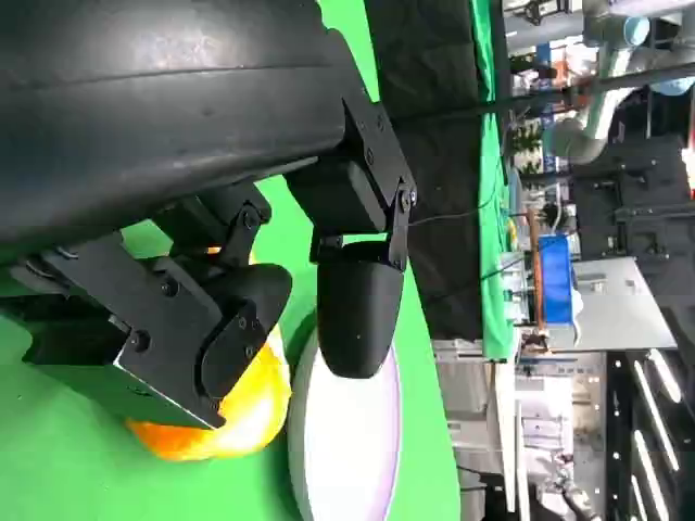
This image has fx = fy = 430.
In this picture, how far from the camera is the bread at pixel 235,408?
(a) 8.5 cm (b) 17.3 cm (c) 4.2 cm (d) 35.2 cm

b

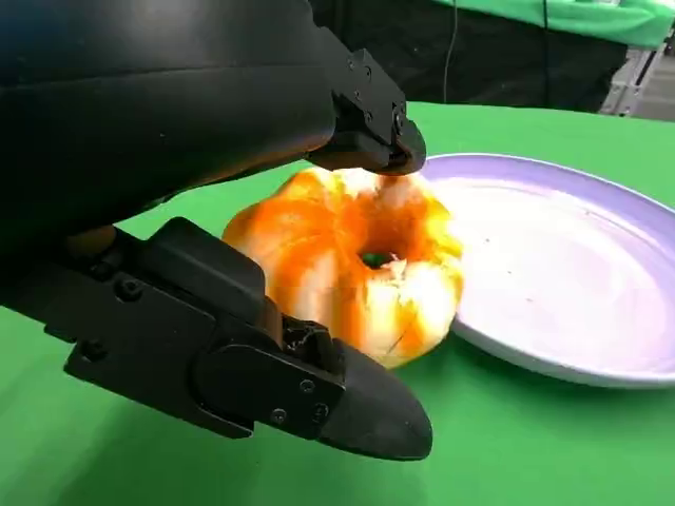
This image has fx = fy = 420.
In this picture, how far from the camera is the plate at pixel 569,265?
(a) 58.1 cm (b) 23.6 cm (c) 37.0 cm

b

